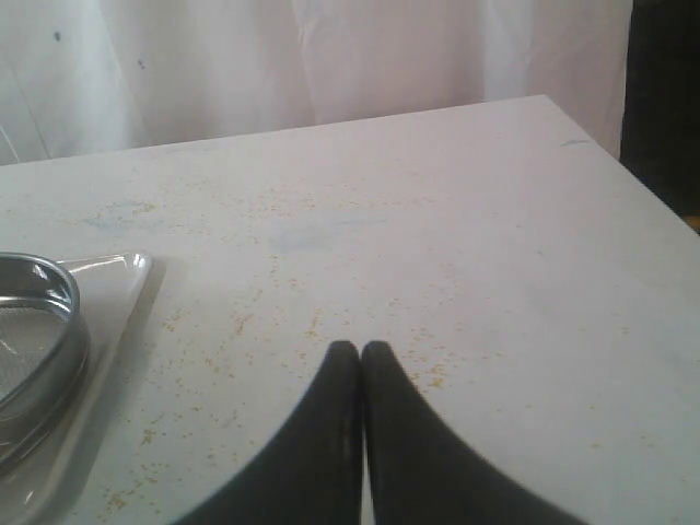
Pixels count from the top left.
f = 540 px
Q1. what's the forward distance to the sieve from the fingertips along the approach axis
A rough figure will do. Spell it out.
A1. Fourteen centimetres.

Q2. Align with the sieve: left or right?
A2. Left.

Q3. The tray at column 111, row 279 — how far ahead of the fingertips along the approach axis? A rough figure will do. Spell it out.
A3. Thirty-one centimetres.

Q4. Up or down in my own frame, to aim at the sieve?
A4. Down.

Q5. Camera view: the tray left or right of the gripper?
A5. Left.

